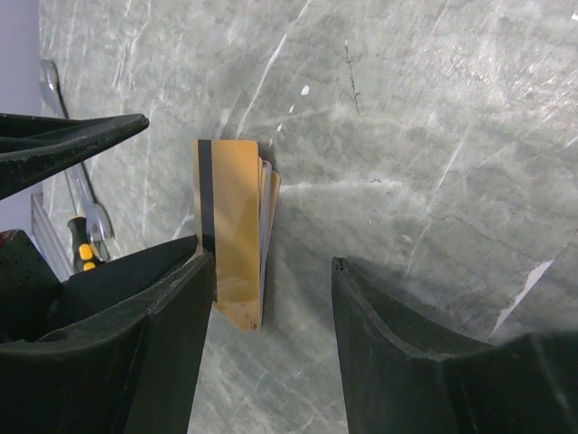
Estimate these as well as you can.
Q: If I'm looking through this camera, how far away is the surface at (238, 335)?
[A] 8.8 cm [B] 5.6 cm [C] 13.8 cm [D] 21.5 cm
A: [D] 21.5 cm
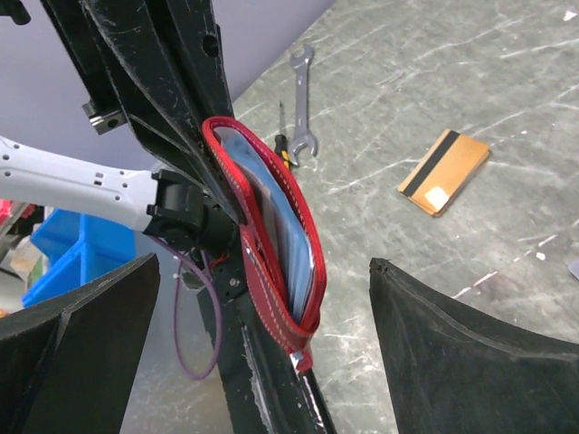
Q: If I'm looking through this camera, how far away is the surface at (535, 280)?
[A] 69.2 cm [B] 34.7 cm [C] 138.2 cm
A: [B] 34.7 cm
